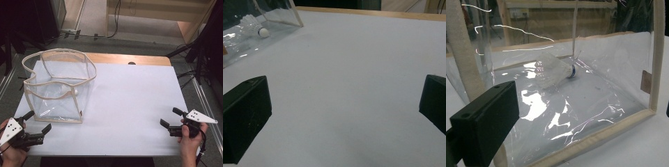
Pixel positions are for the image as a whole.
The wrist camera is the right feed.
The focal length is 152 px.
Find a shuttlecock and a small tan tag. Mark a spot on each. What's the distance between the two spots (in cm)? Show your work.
Shuttlecock: at (556, 71), depth ≈ 31.8 cm
Small tan tag: at (646, 81), depth ≈ 20.5 cm
Offset across the image ≈ 14.0 cm
Depth offset = 31.8 - 20.5 = 11.3 cm
Distance = √(offset across the image² + depth offset²) = √(14.0² + 11.3²) = 18.0 cm
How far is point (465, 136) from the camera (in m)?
0.056
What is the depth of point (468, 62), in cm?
9.7
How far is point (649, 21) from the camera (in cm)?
18.0
